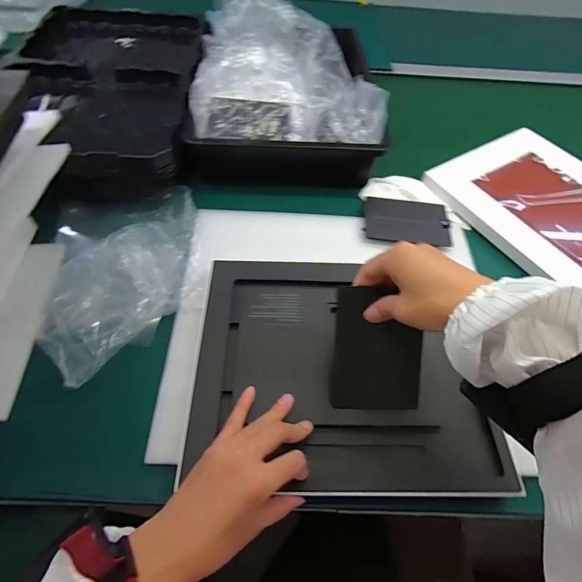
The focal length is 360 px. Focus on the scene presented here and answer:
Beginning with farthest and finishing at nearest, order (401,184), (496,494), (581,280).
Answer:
1. (401,184)
2. (581,280)
3. (496,494)

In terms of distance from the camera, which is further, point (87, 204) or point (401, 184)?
point (401, 184)

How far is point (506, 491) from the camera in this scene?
0.309 meters

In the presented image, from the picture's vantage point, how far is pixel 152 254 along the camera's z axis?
1.423ft

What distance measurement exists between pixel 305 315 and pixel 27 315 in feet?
1.073

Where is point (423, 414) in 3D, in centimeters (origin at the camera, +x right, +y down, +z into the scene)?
(12.8, 11.9, 34.5)

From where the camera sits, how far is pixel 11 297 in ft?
1.363

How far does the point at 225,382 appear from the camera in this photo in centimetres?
35.3

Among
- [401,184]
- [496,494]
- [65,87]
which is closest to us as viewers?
[496,494]

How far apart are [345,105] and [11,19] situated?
2.724 ft

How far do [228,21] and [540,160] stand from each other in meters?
0.609

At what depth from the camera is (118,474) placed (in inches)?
19.89

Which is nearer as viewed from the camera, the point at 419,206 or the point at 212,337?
the point at 212,337

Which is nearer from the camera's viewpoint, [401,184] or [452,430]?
[452,430]

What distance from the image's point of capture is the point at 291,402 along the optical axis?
33.7 cm

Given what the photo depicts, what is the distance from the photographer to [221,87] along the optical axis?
0.510 meters

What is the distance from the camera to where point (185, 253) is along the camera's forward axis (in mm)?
459

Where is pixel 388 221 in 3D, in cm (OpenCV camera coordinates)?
(13.6, -9.7, 49.7)

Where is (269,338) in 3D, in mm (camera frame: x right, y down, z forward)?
(-23, 51, 383)

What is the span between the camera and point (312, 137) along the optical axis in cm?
53.8

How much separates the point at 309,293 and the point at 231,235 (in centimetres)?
14.2

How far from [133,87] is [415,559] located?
3.258 feet

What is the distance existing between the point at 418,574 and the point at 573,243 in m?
0.653
